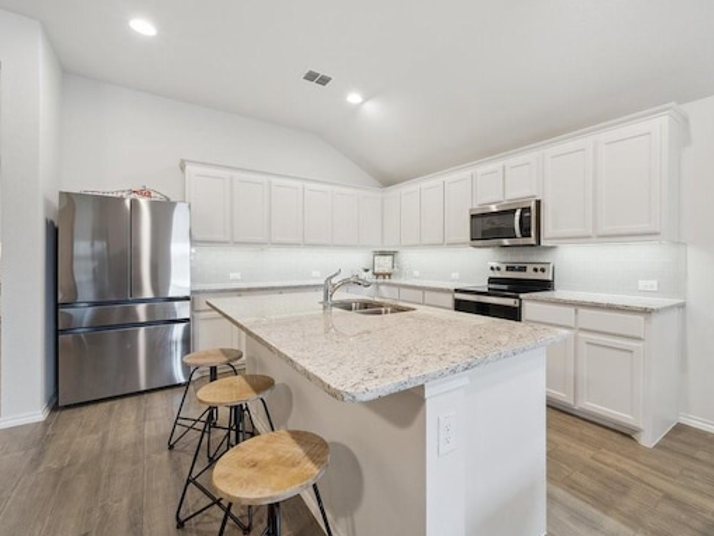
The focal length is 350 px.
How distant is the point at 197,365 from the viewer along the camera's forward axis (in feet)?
7.87

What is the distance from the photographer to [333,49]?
3.20 metres

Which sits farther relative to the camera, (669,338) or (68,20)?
(68,20)

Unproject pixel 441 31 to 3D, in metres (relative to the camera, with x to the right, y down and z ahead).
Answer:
(0.69, -1.89, 2.77)

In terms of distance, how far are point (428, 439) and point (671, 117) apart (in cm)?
301

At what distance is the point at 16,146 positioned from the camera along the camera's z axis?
298 cm

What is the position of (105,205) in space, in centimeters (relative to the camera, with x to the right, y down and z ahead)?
(-220, -56, 338)

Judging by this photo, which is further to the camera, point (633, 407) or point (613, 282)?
point (613, 282)

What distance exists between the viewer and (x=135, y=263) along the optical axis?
3502mm

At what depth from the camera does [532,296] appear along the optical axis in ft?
9.59

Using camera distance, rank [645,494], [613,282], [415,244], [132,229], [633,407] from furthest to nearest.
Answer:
[415,244] → [132,229] → [613,282] → [633,407] → [645,494]

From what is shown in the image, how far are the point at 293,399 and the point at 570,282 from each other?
282cm

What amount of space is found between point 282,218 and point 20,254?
239cm

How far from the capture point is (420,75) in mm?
3353

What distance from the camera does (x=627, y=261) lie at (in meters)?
2.87

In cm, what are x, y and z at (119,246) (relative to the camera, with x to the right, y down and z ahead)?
(-212, -20, 344)

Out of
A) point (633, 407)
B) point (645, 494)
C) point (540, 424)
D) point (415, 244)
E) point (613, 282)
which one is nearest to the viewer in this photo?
point (540, 424)

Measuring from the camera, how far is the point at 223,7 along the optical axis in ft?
9.22

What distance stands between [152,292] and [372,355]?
3.09 m

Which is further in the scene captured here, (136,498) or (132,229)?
(132,229)

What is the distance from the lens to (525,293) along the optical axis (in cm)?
302

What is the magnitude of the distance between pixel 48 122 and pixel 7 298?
1.51 meters

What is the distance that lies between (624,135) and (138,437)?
4.33 m
